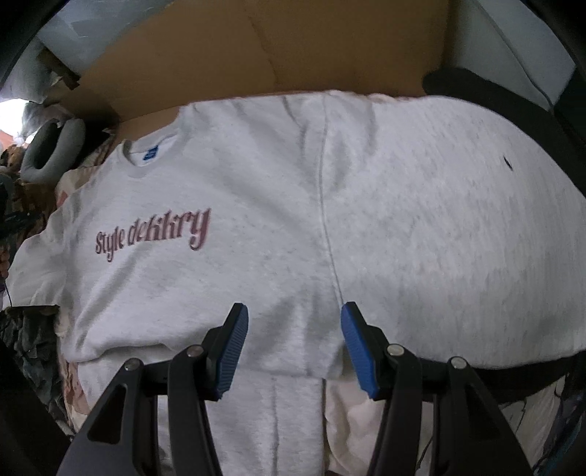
<question>Pick the nearer of the sweatshirt at (256, 204) and the surface at (423, 261).</question>
<answer>The surface at (423, 261)</answer>
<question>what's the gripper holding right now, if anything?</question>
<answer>nothing gripped between the fingers</answer>
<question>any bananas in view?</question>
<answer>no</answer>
<question>Give me the direct distance from the sweatshirt at (256, 204) to the surface at (260, 76).</question>
<answer>22 cm</answer>
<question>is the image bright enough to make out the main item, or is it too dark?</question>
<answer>bright enough</answer>
<question>Length of the straight line joining the surface at (323, 356) and the surface at (423, 261)?</question>
<answer>11 cm</answer>
<question>What is the distance between the camera and the surface at (323, 356)?</question>
<answer>17 cm</answer>
